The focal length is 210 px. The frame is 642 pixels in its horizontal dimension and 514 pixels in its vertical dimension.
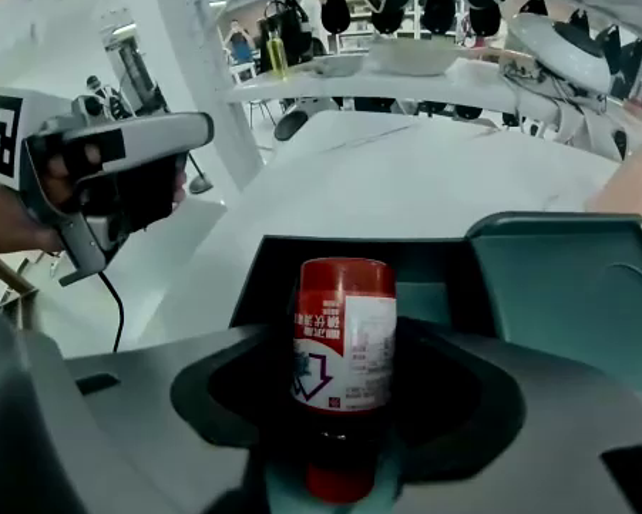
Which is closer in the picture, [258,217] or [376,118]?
[258,217]

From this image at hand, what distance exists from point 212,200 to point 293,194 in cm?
169.5

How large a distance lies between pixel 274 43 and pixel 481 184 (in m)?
0.780

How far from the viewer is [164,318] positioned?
0.188 m

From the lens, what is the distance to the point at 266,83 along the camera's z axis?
2.049 ft

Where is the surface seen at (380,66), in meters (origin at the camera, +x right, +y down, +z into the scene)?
(0.164, -0.554, 0.468)

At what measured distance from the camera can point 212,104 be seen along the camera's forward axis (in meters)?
0.723

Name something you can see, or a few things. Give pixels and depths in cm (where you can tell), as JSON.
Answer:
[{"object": "small red bottle", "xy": [348, 349], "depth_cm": 8.1}, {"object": "open dark teal box", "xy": [265, 274]}, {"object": "table", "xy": [432, 73], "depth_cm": 41.8}]

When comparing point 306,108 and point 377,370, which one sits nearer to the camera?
point 377,370

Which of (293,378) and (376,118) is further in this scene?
(376,118)

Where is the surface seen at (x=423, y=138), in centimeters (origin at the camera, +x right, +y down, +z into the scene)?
(14.4, -16.5, 25.4)

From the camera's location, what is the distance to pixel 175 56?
50.2 cm

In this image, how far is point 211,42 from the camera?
0.556 metres

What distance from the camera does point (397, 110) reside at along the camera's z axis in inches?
37.90

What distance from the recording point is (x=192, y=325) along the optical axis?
0.181 metres

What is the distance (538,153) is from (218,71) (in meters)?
1.063

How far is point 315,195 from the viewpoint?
9.39 inches

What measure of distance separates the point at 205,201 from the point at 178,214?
267 mm
